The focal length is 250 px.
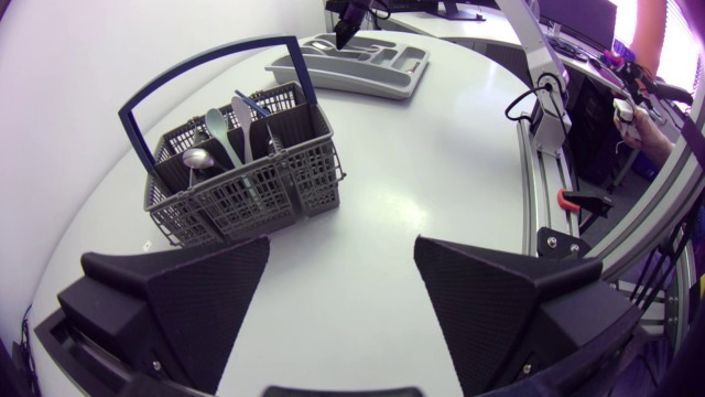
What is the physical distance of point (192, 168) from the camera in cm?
24.8

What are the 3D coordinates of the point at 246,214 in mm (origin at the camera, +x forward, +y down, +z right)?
(269, 39, -109)

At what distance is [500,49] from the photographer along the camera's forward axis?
1.55 metres

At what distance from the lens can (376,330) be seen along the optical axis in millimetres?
220

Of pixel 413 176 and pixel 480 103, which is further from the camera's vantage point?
pixel 480 103

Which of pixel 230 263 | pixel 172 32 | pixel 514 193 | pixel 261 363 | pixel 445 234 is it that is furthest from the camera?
pixel 172 32

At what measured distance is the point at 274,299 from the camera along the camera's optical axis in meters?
0.25

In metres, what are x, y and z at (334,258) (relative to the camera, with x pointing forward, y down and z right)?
(0.280, 0.091, -0.009)

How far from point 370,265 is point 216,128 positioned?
0.767ft

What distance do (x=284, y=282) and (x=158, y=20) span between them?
2.500 feet

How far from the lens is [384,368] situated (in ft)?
0.62

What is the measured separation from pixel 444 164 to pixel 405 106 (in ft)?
0.56

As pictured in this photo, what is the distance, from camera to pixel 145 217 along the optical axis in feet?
1.13

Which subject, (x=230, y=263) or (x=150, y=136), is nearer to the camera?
(x=230, y=263)

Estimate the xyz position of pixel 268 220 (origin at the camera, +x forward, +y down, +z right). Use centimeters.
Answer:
(29.0, 4.8, -8.9)

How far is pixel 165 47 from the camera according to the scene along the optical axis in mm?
525

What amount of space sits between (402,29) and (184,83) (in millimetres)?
1019

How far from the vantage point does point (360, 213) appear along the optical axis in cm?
31.9

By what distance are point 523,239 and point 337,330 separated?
0.836 ft

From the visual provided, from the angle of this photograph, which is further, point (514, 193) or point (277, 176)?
point (514, 193)

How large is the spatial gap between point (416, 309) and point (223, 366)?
21.9 centimetres

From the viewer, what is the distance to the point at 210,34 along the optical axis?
65.4 centimetres

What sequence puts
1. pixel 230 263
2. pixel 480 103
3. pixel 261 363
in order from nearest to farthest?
1. pixel 230 263
2. pixel 261 363
3. pixel 480 103
